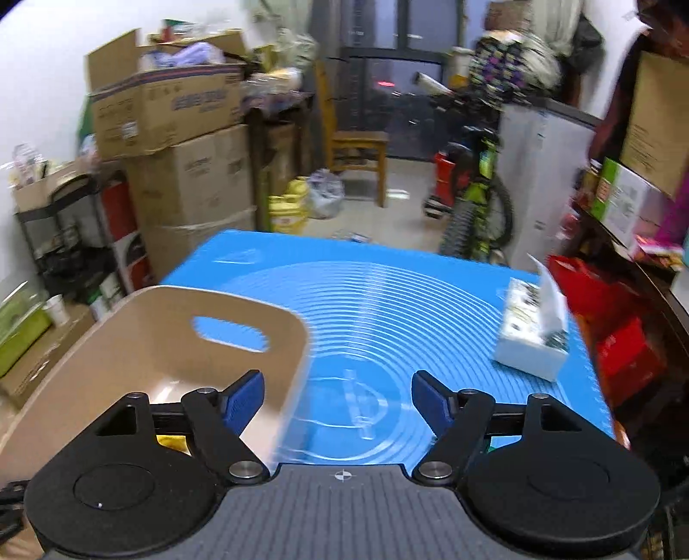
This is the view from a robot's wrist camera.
**Question:** Depth-wise, the spot at pixel (114, 102) or the tissue box: which comes first?
**Answer:** The tissue box

**Question:** Between the blue mat at (388, 293) and the spot at pixel (219, 138), which is further from where the shot was taken?
**Answer:** The spot at pixel (219, 138)

